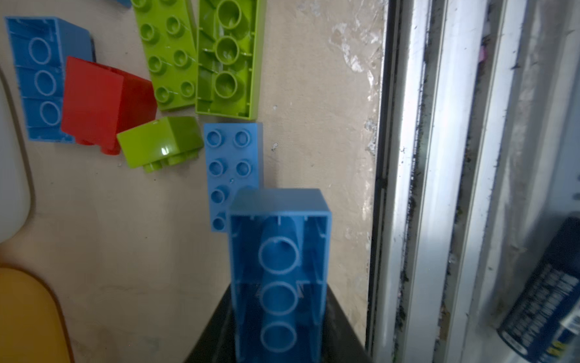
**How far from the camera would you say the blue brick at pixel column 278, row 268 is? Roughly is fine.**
Estimated at 7cm.

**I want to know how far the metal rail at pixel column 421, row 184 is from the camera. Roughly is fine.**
14cm from the camera.

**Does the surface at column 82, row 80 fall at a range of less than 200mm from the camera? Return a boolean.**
True

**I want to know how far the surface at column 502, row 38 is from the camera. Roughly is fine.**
12cm from the camera.

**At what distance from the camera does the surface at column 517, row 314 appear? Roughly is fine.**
Roughly 14cm.

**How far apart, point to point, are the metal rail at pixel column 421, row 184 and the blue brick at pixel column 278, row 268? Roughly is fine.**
Close to 12cm.

